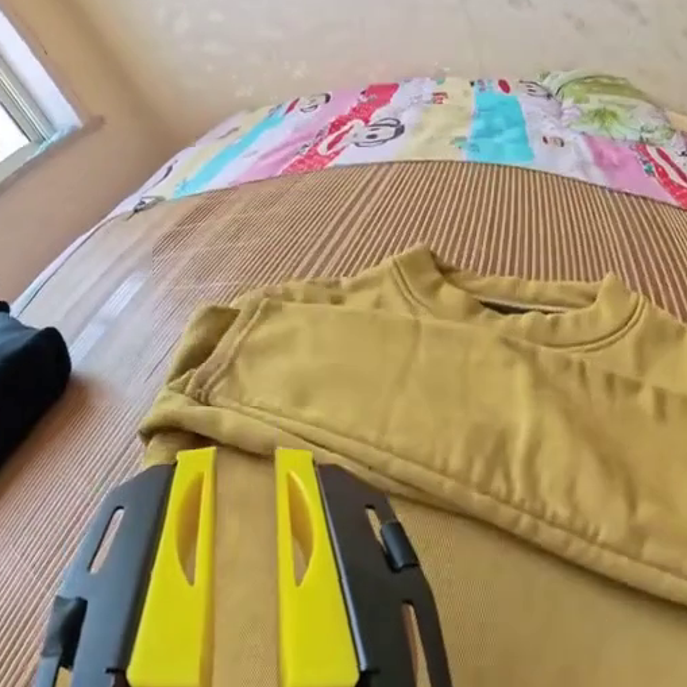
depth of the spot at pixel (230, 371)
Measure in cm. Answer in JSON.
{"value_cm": 29.9}
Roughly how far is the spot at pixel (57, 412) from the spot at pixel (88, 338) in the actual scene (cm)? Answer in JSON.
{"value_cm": 14.7}
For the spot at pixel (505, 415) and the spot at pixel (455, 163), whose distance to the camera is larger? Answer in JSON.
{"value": "spot at pixel (455, 163)"}
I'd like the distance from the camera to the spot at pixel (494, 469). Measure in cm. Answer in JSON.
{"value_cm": 21.6}
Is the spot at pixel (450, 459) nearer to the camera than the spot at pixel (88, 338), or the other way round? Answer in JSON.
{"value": "spot at pixel (450, 459)"}
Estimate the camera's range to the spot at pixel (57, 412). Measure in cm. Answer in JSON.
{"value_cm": 38.3}
